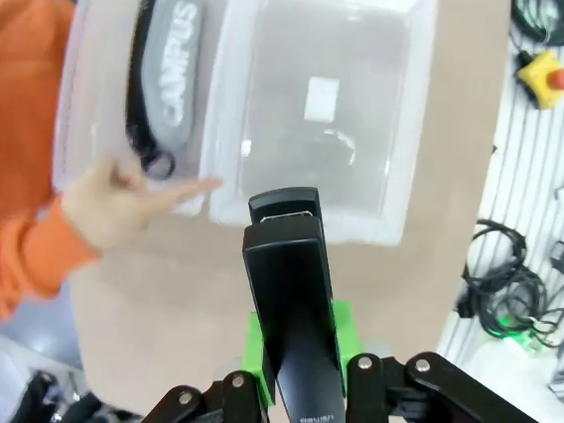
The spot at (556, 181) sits 53.1 centimeters from the camera.
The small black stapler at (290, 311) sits 12.0 centimeters from the camera.
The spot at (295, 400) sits 13.3 centimeters from the camera.
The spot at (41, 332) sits 164.8 centimeters from the camera.
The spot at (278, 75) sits 42.3 centimeters from the camera.
